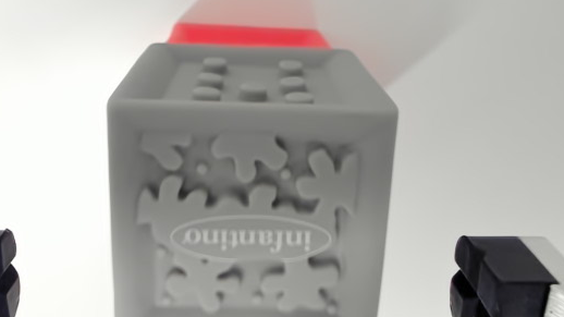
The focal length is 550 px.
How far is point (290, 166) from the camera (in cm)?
10.9
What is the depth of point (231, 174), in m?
0.109
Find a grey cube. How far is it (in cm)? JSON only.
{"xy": [250, 154], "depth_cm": 10.7}
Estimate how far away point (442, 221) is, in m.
0.229
